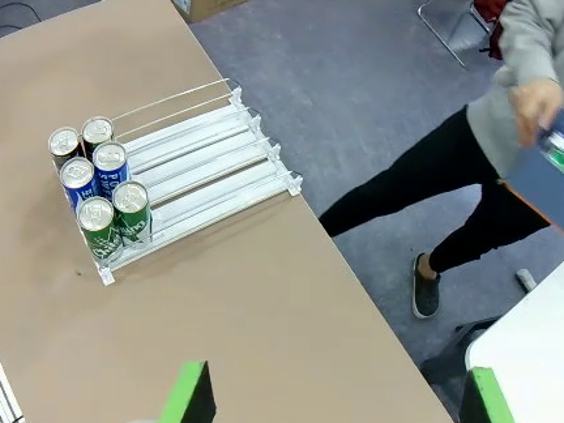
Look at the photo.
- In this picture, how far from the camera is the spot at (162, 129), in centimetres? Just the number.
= 85.4
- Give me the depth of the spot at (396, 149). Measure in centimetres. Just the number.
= 211.2
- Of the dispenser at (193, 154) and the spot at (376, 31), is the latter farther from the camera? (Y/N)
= Y.
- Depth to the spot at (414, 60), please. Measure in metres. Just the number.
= 2.438
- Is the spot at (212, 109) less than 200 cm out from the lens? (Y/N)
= Y.
